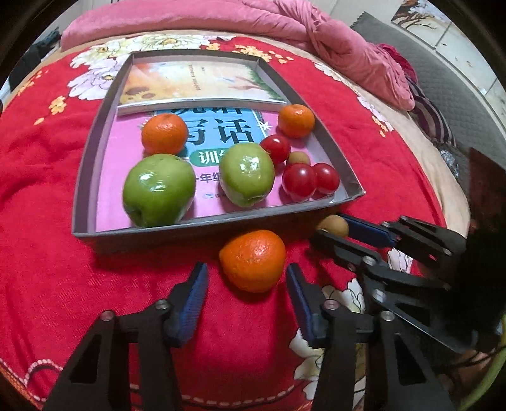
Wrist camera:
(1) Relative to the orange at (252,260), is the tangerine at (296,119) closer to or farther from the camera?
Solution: farther
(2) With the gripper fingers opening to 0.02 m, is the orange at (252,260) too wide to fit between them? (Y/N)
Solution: Y
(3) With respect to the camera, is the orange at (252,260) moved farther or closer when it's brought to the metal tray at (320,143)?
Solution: farther
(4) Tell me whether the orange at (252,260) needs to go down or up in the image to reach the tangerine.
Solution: up
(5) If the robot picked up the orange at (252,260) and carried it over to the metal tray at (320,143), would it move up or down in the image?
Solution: up
